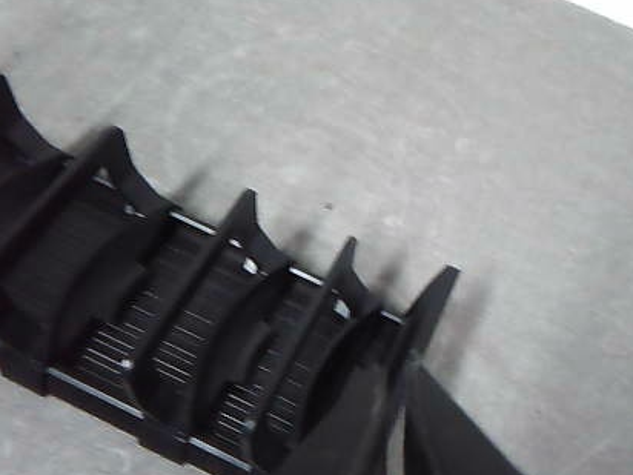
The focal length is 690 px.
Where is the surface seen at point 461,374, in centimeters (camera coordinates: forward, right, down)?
(38.0, 8.0, 7.6)

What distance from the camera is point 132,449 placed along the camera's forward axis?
346 millimetres

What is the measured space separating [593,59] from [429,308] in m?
0.323

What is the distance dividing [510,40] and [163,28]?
26.0cm

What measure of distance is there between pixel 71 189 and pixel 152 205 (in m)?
0.057

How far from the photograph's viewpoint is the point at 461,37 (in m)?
0.526

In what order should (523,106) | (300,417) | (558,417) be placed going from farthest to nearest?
(523,106)
(558,417)
(300,417)

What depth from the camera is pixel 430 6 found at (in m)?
0.541

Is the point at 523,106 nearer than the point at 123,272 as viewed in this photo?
No

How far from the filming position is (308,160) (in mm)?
448

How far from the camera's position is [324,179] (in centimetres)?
44.2

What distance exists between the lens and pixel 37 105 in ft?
1.465

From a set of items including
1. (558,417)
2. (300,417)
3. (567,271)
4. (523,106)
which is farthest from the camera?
(523,106)

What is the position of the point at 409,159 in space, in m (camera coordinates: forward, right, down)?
(0.457, 0.062, -0.052)

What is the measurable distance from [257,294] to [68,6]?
0.870 feet

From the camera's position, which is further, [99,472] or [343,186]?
[343,186]

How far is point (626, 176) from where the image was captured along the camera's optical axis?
469mm

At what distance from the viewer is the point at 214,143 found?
44.6cm

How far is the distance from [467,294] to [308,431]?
13.3cm

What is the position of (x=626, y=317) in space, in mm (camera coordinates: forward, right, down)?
(409, 189, 49)

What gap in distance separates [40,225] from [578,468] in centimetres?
29.2

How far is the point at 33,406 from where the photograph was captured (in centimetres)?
35.3
